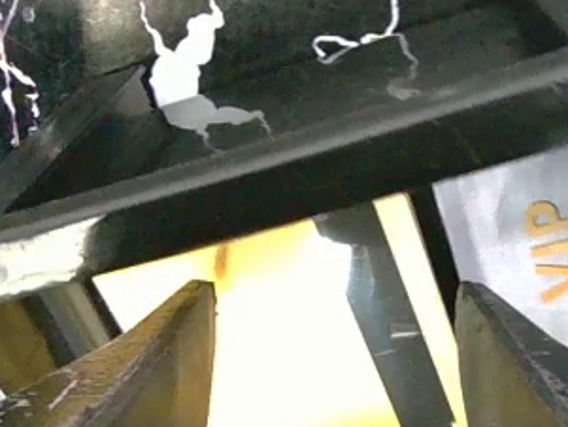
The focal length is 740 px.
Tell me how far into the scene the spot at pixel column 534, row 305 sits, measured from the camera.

around 17 cm

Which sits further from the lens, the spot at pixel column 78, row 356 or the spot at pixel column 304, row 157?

the spot at pixel column 78, row 356

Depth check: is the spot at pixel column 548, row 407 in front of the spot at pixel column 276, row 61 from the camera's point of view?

yes

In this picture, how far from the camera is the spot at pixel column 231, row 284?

around 16 cm

